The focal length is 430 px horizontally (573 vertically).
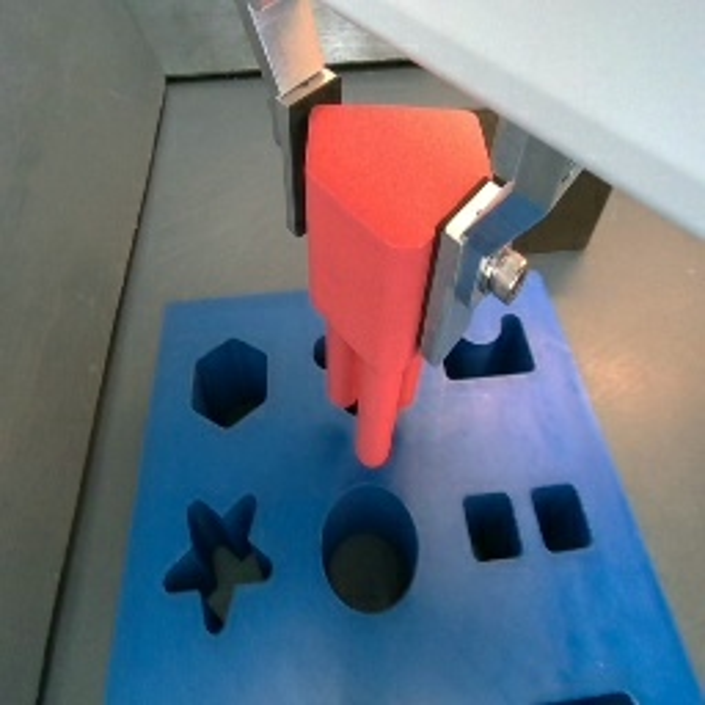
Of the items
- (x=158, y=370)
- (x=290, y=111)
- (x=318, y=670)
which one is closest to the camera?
(x=290, y=111)

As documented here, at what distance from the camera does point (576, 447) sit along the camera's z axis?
8.29 inches

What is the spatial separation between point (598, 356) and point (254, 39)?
0.905ft

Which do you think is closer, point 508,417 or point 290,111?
point 290,111

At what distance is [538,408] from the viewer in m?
0.22

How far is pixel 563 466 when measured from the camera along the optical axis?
0.676ft

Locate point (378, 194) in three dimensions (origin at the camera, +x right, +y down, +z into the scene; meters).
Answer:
(0.009, -0.033, 0.118)

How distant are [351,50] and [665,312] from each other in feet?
1.16

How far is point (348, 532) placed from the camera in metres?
0.23

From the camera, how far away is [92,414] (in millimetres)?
266

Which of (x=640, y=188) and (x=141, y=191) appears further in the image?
(x=141, y=191)

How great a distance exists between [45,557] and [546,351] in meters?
0.28

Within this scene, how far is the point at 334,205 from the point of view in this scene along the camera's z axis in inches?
4.72

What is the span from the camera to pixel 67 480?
0.24 metres

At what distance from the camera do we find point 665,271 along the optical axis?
1.100 feet

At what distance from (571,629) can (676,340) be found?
21.6 cm

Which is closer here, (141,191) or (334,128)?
(334,128)

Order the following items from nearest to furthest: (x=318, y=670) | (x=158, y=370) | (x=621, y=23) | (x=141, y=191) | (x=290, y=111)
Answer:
(x=621, y=23), (x=290, y=111), (x=318, y=670), (x=158, y=370), (x=141, y=191)

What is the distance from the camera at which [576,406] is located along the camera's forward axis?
0.726 feet

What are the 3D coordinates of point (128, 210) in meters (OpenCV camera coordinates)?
(-0.176, -0.088, 0.348)

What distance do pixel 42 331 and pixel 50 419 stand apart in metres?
0.04

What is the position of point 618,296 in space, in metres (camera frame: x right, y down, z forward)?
(0.207, -0.034, 0.323)
